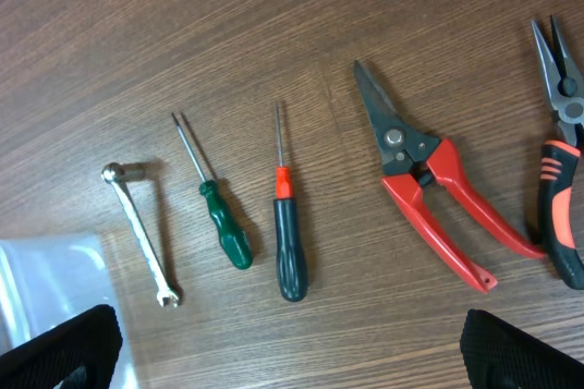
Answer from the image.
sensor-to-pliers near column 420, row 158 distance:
23.3 cm
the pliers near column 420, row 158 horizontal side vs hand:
right
